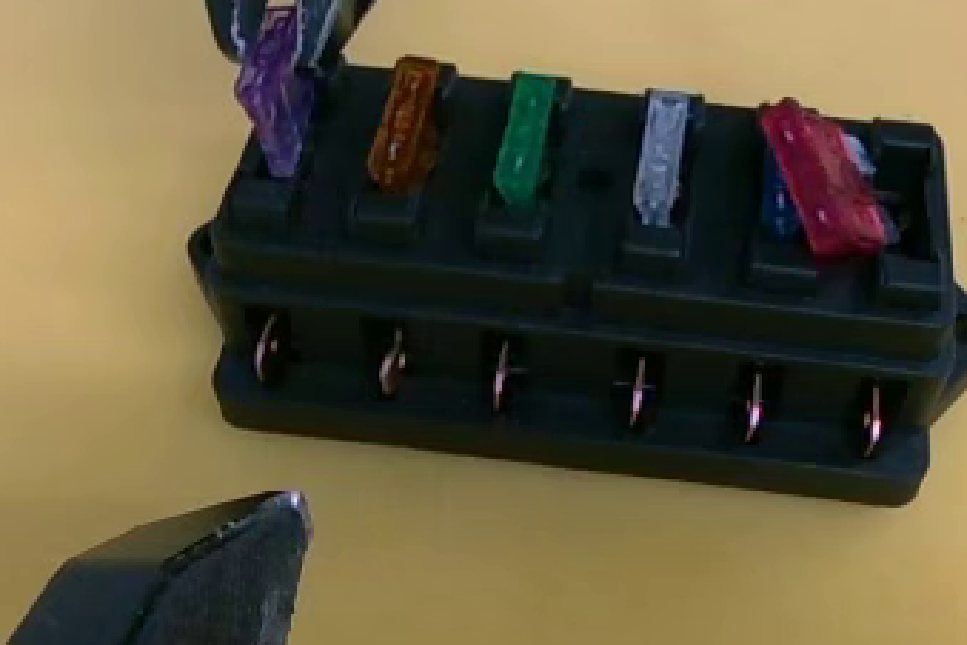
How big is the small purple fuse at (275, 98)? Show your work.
Physical size: about 1.7 cm
Endpoints: (259, 30), (294, 171)
Apparent size = sqrt((294 - 259)^2 + (171 - 30)^2) = 145 px
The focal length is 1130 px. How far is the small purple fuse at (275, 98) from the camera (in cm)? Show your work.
Depth = focal length * physical size / apparent size = 1130 * 1.7 / 145 = 13.2 cm
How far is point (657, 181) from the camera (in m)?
0.142
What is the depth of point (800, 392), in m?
0.145
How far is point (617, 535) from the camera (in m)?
0.154
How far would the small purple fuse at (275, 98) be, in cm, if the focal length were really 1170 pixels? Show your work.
Depth = focal length * physical size / apparent size = 1170 * 1.7 / 145 = 13.7 cm
